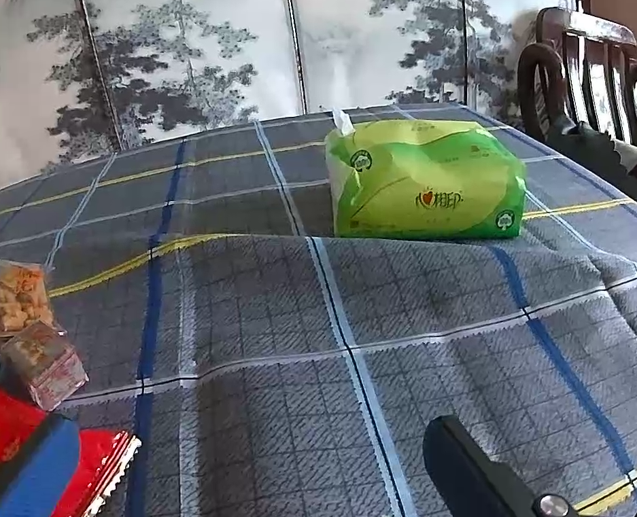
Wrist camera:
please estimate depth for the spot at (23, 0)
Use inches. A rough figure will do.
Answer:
Approximately 26 in.
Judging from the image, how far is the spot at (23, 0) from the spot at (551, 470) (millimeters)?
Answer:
Approximately 1166 mm.
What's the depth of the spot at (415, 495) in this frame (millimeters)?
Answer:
Approximately 131 mm.
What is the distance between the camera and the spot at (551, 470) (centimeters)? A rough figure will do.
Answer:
Approximately 13 cm.
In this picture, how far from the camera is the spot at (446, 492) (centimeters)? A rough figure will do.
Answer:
Approximately 9 cm.
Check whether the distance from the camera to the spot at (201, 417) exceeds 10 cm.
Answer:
Yep.
